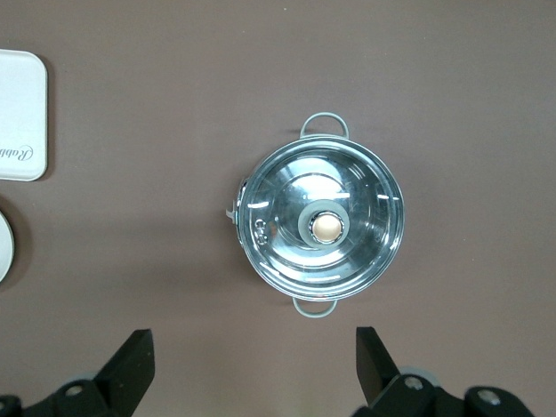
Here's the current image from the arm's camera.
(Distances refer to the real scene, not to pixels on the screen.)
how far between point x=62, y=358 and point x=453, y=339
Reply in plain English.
751 millimeters
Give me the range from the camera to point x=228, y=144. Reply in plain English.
Looks like 610 millimeters.
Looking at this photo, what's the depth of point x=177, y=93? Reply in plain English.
Close to 598 millimeters.
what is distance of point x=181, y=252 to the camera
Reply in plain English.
Maybe 632 millimeters.
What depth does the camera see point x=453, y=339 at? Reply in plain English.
659 millimeters from the camera.
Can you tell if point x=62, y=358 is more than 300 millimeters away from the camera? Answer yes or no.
yes
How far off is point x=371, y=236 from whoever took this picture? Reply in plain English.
547 millimeters, roughly.
